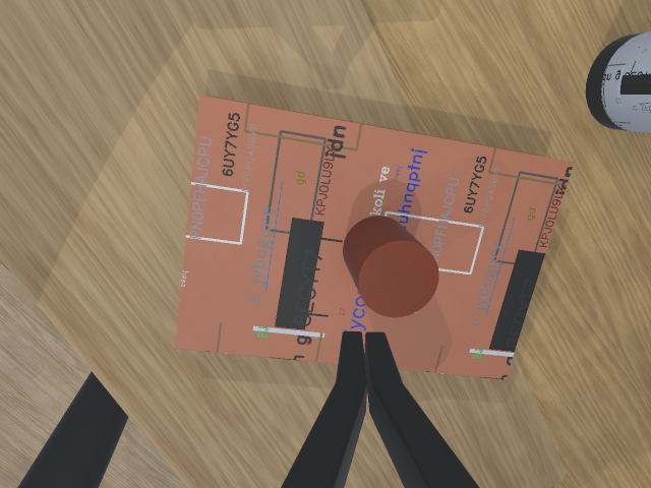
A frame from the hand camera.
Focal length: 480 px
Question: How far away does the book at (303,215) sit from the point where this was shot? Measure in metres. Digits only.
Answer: 0.269

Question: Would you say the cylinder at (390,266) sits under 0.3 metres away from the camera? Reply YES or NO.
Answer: YES

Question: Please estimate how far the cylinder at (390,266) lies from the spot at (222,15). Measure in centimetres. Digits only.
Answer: 16.6

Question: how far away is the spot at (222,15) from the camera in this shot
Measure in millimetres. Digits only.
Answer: 263

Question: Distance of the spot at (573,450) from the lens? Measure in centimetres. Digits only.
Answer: 38.9

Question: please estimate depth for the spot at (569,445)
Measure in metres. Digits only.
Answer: 0.387

